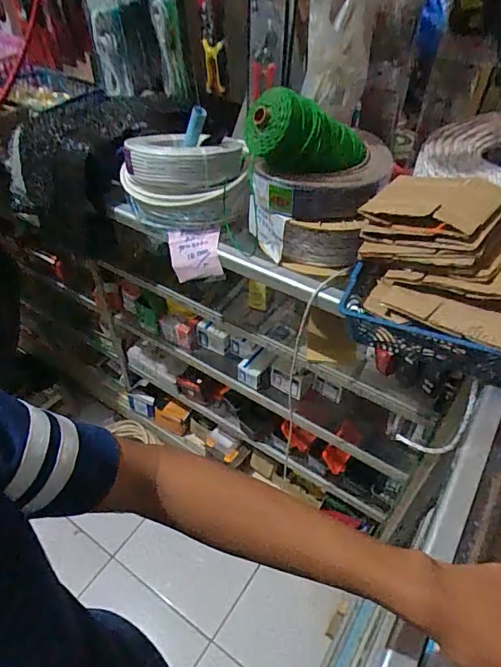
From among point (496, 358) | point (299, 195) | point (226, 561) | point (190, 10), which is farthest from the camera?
point (226, 561)

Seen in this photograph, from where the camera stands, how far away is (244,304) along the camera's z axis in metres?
1.267

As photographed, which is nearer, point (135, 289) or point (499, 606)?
point (499, 606)

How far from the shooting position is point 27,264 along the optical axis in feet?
5.084

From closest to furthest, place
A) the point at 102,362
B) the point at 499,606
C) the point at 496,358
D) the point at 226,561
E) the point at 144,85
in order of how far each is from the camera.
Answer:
the point at 499,606 → the point at 496,358 → the point at 144,85 → the point at 226,561 → the point at 102,362

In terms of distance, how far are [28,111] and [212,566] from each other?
4.777 ft

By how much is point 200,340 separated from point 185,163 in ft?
1.834

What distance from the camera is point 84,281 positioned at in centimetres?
140.0

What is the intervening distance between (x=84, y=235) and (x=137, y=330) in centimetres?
33.9

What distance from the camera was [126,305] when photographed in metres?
1.355

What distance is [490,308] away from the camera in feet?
2.067

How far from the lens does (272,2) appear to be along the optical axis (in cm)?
89.9

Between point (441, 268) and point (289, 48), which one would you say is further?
point (289, 48)

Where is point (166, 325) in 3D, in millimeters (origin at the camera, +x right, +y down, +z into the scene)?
(-236, -23, 1286)

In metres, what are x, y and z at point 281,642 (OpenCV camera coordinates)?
(0.089, 0.895, 1.328)

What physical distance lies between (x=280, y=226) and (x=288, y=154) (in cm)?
12.8

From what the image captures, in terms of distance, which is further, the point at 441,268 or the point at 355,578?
the point at 441,268

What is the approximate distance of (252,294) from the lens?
1.057 metres

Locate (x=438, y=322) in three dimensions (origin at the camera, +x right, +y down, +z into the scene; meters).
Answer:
(0.263, -0.016, 0.642)

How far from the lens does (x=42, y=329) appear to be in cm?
179.4

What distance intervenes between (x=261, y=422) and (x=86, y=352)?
2.605 ft

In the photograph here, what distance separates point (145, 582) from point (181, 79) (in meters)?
1.450

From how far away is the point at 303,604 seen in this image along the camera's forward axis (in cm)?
139.9
